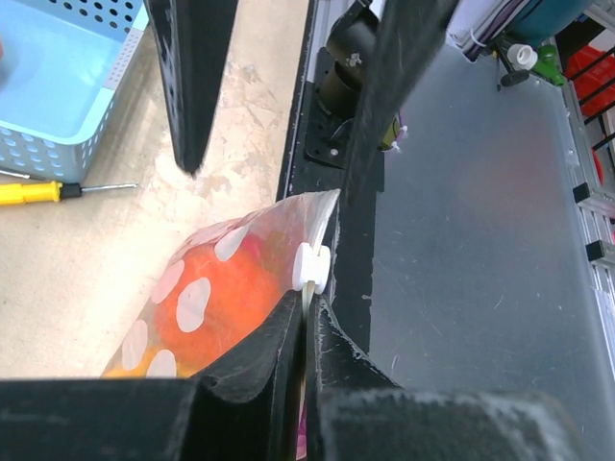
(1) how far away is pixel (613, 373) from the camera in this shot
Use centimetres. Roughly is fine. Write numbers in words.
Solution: fifty-six centimetres
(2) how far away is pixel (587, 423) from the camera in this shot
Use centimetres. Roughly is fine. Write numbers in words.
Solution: fifty-one centimetres
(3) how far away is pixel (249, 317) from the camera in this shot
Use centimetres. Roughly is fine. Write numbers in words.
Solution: nineteen centimetres
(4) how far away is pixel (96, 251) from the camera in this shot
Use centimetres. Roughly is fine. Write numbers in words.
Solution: thirty-eight centimetres
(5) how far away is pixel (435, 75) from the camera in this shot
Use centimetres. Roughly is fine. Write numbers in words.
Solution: sixty-eight centimetres
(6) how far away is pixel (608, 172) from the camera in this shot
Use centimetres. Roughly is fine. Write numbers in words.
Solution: two hundred eighteen centimetres
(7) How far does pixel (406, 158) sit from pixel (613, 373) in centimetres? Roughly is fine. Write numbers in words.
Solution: forty-two centimetres
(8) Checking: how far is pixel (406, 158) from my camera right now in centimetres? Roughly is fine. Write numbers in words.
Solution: fifty-seven centimetres
